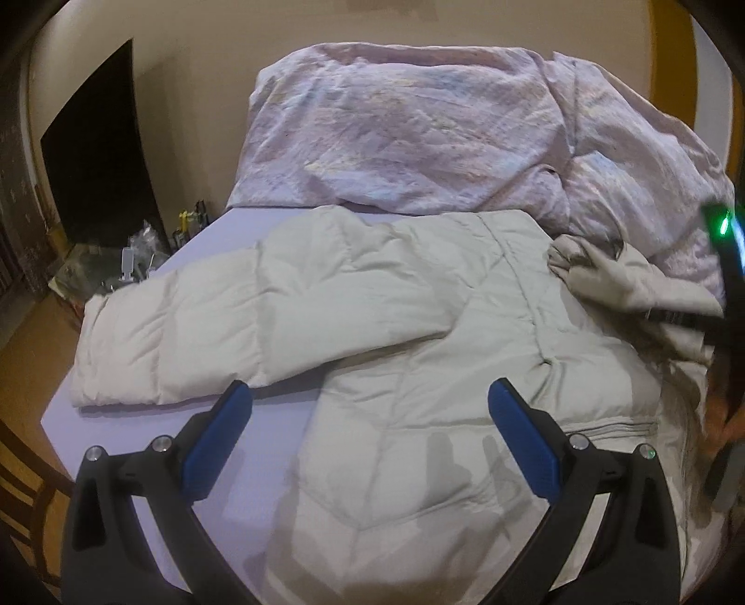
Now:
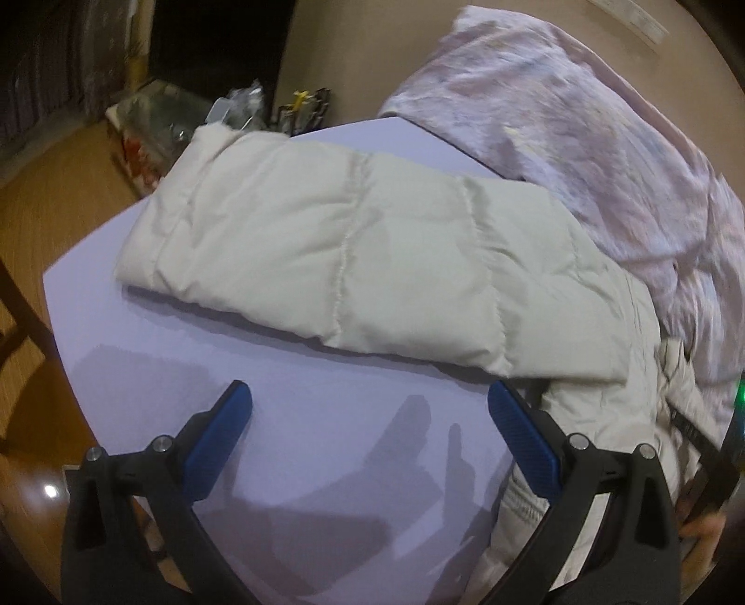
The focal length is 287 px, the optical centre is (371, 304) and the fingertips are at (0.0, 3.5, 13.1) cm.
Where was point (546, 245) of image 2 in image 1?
[313, 260]
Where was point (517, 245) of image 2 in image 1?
[281, 279]
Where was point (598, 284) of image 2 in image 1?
[375, 260]
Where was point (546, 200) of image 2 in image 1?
[317, 217]
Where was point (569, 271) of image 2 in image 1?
[341, 267]
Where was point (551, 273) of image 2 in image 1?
[319, 282]
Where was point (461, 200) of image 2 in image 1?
[248, 264]
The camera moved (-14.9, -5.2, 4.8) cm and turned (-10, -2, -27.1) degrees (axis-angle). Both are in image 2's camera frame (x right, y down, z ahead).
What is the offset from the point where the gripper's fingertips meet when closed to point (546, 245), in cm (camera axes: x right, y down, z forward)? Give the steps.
In image 1: (313, 260)
Lens distortion: too large to triangulate
Estimated depth ≈ 19.3 cm
Right of the camera ≈ 13.9 cm
Down from the camera ≈ -4.6 cm
Offset = (right, down, depth) − fingertips = (13.9, -4.6, 19.3) − (0.0, 3.5, 13.1) = (13.9, -8.1, 6.2) cm
Between the fingers? no
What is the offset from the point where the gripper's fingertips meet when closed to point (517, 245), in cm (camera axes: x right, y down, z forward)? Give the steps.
In image 1: (281, 279)
Lens distortion: too large to triangulate
Estimated depth ≈ 18.8 cm
Right of the camera ≈ 10.7 cm
Down from the camera ≈ -4.3 cm
Offset = (right, down, depth) − fingertips = (10.7, -4.3, 18.8) − (0.0, 3.5, 13.1) = (10.7, -7.8, 5.7) cm
Between the fingers? no
